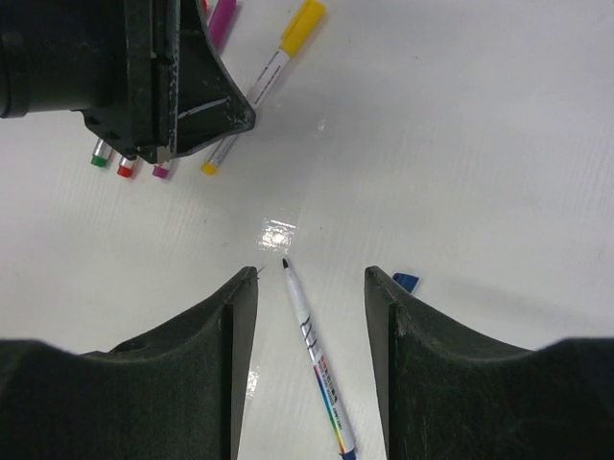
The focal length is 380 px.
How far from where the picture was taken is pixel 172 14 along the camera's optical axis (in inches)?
6.13

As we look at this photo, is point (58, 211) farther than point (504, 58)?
Yes

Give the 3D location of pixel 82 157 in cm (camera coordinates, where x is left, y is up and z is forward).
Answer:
(18.2, 6.1, 29.2)

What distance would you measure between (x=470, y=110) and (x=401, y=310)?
0.623 feet

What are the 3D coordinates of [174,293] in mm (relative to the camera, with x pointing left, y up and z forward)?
(100, -42, 271)

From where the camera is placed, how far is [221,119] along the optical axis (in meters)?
0.227

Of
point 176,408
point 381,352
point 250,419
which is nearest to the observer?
point 176,408

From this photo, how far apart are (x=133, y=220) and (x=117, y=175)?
0.038 metres

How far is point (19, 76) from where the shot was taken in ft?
0.443

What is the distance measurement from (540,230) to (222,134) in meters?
0.204

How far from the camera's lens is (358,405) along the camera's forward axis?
24.2 centimetres

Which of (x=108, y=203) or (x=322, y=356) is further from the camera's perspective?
(x=108, y=203)

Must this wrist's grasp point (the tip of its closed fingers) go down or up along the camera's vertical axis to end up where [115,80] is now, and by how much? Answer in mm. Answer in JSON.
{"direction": "up", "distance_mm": 82}

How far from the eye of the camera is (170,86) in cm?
17.0

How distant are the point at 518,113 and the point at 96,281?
1.042ft

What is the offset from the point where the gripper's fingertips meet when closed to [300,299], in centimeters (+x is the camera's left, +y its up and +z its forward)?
(0.7, -2.7, 10.1)

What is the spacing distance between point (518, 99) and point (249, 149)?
0.178 meters

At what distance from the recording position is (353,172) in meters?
0.251

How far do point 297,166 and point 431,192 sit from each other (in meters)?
0.090

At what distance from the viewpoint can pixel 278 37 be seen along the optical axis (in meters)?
0.267

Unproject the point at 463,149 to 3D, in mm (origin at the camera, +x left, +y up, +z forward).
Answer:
(-96, 54, 239)

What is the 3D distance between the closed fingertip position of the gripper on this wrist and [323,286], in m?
0.103

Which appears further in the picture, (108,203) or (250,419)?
(108,203)

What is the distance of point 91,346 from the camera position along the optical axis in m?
0.281

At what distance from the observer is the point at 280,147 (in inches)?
10.32

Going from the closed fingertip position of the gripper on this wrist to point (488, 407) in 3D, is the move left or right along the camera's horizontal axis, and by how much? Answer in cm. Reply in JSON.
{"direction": "right", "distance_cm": 2.5}

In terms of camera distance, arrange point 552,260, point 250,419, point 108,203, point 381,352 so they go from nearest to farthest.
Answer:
point 381,352
point 552,260
point 250,419
point 108,203
